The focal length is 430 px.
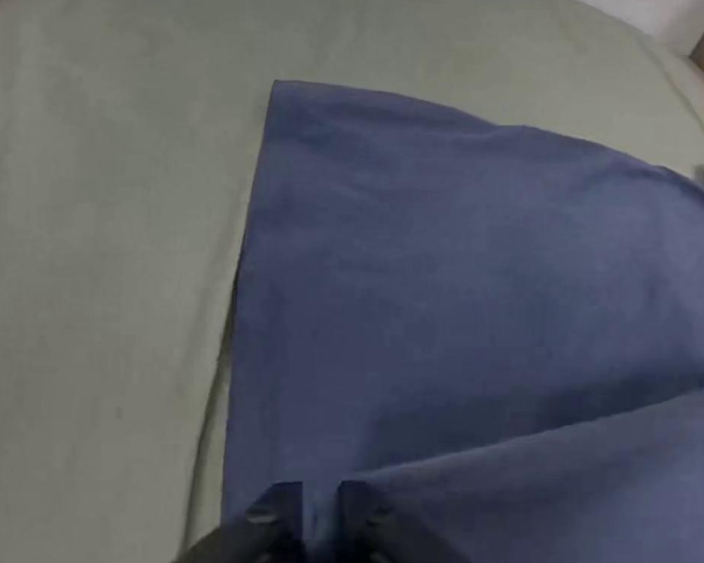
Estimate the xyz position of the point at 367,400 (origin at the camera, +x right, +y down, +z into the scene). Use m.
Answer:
(0.006, 0.048, 0.168)

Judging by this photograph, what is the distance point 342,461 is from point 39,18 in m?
0.497

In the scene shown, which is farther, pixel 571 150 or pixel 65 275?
pixel 571 150

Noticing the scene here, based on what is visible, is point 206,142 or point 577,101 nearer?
point 206,142

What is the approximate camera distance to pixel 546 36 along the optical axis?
44.9 cm

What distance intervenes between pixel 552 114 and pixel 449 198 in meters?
0.179

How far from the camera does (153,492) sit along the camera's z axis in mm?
134

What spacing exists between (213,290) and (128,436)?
0.073m

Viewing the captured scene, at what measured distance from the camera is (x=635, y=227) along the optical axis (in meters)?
0.267

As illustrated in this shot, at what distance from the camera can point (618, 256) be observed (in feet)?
0.807

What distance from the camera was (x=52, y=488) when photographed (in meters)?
0.124

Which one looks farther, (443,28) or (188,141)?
(443,28)

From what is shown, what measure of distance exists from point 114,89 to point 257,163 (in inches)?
5.28

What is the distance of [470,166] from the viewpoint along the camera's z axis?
0.846 ft

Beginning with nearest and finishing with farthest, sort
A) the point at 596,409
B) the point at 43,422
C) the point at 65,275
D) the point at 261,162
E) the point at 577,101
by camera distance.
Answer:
the point at 43,422 → the point at 65,275 → the point at 596,409 → the point at 261,162 → the point at 577,101

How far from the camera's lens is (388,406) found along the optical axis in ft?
0.552

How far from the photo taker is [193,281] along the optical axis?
7.23 inches

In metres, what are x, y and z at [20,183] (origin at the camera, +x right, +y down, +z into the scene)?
(-0.192, -0.060, 0.196)

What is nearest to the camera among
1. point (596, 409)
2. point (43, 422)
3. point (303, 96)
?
point (43, 422)

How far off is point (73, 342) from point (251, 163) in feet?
0.437

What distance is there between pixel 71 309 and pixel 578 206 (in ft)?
0.988

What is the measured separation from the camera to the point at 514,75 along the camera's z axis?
1.165ft

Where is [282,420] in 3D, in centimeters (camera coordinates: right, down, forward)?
(-2.6, 5.4, 15.7)
